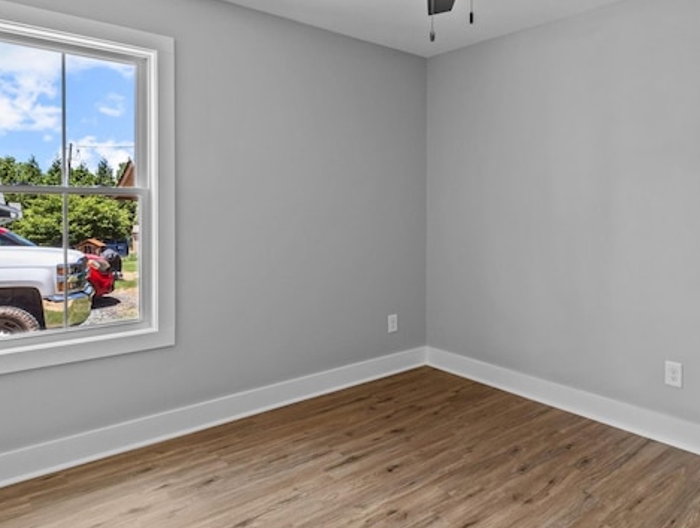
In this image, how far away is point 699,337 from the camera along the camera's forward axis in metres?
2.72

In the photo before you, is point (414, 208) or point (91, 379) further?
point (414, 208)

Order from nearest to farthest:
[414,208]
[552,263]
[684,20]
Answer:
[684,20], [552,263], [414,208]

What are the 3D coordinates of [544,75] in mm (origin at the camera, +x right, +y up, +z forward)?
(1275, 1242, 3362)

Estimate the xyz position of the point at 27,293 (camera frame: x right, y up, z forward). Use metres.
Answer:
(-1.57, -0.14, 2.80)

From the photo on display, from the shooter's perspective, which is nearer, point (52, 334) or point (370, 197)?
point (52, 334)

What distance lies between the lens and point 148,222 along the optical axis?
309 cm

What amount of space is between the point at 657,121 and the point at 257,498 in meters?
2.83

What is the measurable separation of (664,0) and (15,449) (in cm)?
401

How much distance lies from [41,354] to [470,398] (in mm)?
2489

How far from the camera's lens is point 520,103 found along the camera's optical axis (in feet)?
11.6

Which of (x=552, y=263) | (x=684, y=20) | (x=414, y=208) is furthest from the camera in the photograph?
(x=414, y=208)

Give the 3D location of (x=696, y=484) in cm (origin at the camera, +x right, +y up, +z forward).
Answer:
(163, -104, 244)

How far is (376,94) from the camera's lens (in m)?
3.90

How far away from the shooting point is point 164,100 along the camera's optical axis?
300 cm

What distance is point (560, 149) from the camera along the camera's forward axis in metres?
3.32

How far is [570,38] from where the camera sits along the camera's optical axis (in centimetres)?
319

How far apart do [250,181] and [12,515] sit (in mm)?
1982

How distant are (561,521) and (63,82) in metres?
3.11

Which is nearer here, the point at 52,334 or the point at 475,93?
the point at 52,334

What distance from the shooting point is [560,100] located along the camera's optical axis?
129 inches

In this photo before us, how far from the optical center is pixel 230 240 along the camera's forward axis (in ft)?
10.9

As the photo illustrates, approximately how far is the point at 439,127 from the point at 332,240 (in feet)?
4.22
